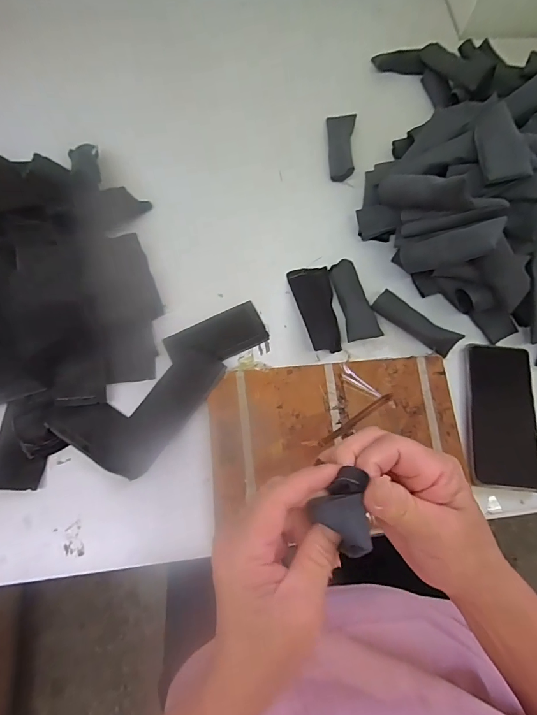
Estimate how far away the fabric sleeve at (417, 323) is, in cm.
45.4
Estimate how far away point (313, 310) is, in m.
0.458
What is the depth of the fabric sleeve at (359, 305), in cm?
46.6
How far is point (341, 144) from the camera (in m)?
0.523
